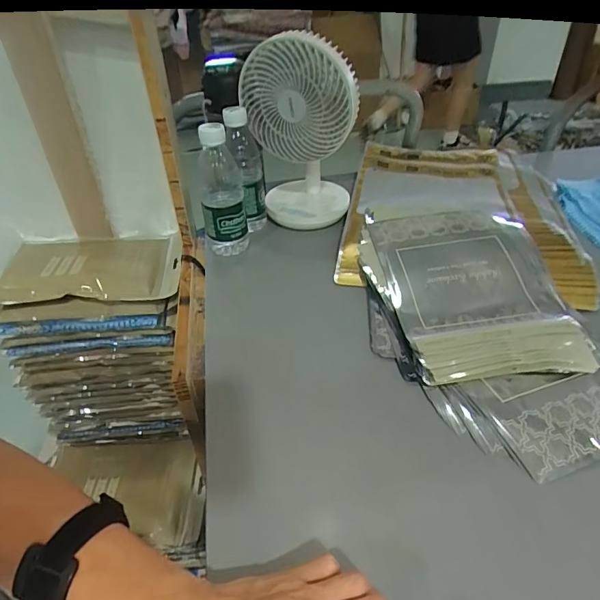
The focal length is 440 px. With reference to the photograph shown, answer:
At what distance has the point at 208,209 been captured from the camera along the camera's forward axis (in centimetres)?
59.6

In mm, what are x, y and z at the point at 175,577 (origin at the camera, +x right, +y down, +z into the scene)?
(-79, 177, 283)

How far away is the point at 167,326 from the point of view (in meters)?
0.60

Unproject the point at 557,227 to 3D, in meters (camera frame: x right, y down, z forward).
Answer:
(0.362, -0.101, 0.624)

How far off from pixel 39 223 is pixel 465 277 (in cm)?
60.4

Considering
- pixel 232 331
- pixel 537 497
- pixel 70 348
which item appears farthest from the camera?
pixel 70 348

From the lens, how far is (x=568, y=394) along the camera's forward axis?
0.42 meters

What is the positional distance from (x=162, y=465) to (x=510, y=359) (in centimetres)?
50.8

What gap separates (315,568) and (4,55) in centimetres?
60.2

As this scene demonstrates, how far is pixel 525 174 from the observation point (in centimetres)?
79.3

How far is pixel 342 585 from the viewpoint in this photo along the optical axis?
273 millimetres

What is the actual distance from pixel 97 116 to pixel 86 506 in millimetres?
450

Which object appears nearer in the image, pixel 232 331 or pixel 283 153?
pixel 232 331

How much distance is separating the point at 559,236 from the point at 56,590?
652mm

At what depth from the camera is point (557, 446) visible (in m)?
0.38

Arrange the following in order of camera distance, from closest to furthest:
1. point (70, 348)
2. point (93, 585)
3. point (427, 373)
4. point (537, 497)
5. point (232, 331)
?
point (93, 585) < point (537, 497) < point (427, 373) < point (232, 331) < point (70, 348)

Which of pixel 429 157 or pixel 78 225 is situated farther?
pixel 429 157

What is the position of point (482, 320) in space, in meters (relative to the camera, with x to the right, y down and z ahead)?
(0.201, 0.022, 0.489)

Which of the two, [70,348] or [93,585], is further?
[70,348]

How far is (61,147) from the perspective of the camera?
58.8cm

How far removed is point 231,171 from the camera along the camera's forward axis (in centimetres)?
60.5

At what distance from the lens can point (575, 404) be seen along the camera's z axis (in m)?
0.41

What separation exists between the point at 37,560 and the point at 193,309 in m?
0.34
